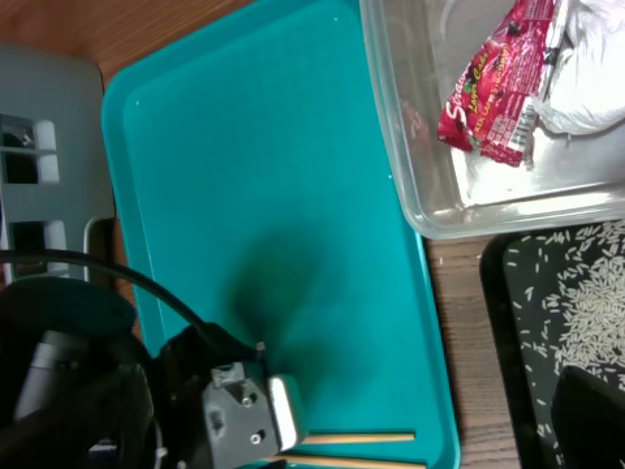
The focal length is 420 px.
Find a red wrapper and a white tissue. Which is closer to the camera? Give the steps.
Red wrapper: pixel (487, 119), depth: about 27.1 cm
White tissue: pixel (611, 71), depth: about 22.4 cm
Compare the depths: 22.4 < 27.1
Closer to the camera: white tissue
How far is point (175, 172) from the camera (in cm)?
41.4
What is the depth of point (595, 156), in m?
0.267
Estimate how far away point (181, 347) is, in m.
0.284
